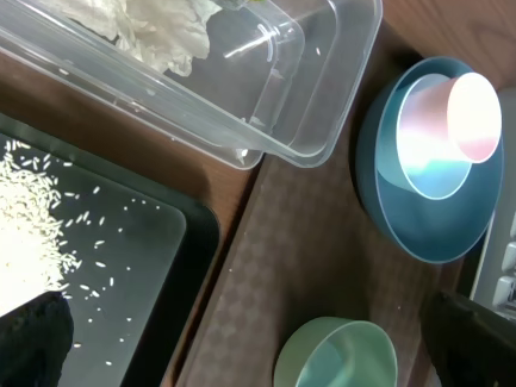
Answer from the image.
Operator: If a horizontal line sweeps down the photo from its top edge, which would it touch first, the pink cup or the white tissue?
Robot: the white tissue
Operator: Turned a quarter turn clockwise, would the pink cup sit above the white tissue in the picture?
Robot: no
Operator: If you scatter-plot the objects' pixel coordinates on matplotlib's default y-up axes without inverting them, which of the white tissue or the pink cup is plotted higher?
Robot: the pink cup
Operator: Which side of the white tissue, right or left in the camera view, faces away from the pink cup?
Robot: left
